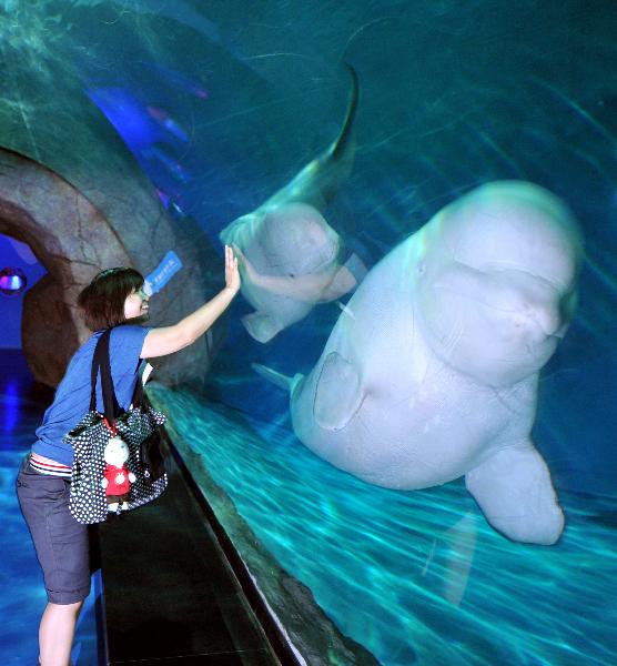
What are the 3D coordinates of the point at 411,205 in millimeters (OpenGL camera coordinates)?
(350, 433, -2088)

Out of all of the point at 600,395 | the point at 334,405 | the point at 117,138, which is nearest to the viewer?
the point at 600,395

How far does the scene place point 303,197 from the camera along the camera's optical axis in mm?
3252

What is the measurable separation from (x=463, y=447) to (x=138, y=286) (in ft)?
4.67

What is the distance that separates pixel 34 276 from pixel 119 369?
46.5 ft

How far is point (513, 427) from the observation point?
6.00 ft

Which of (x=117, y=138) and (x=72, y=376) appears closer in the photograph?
(x=72, y=376)

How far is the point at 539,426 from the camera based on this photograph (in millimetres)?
1497

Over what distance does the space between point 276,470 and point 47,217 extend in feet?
16.5

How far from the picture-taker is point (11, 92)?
7.46 m

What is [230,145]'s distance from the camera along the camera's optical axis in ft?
15.6

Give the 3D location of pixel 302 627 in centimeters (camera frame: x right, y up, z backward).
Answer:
(-2, -117, -243)

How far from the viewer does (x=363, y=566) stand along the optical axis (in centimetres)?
265

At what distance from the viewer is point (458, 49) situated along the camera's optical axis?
6.44 ft

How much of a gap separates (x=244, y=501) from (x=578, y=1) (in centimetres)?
347

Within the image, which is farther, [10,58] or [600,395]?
[10,58]

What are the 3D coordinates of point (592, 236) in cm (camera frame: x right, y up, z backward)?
(63, 21, -136)

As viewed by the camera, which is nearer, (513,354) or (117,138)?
(513,354)

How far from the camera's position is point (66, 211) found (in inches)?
301

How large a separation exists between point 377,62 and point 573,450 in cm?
172

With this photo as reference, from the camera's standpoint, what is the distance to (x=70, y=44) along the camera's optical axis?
25.5ft

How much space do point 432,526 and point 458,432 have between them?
40cm

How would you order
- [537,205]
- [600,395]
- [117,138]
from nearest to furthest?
1. [600,395]
2. [537,205]
3. [117,138]
